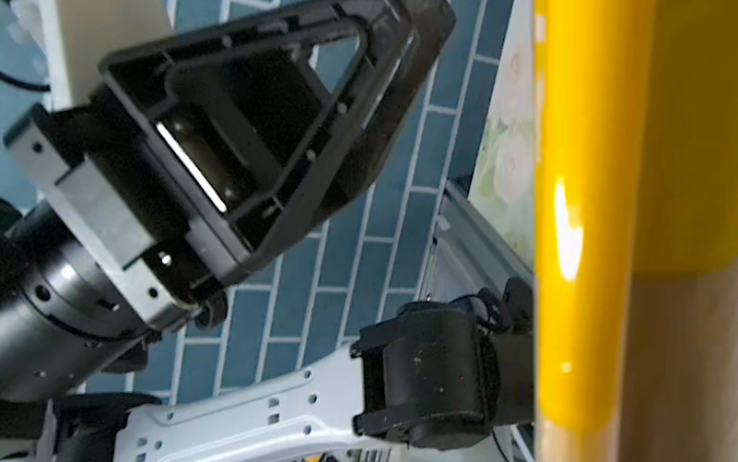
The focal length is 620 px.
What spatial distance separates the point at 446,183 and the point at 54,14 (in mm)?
572

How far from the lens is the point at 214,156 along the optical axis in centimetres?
18.4

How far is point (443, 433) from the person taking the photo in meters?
0.426

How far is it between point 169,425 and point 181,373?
29.6 cm

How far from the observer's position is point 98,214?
182mm

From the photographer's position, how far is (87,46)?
7.97 inches

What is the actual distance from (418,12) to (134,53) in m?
0.071

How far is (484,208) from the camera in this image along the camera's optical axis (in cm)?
64.1

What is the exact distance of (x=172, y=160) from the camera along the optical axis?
0.180 meters

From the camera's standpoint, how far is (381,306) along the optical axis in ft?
2.600

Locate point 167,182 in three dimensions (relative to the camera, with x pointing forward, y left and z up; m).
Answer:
(0.184, 0.048, 0.012)

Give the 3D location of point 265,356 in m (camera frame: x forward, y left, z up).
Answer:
(0.787, 0.102, -0.131)

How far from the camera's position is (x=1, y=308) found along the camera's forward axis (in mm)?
235

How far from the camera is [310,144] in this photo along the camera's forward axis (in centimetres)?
18.5

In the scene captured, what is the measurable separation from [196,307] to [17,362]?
8.6 cm

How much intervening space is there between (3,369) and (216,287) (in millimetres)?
92

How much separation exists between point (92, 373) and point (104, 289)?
43 millimetres

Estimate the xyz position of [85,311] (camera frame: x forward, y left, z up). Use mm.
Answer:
(225, 79, -22)
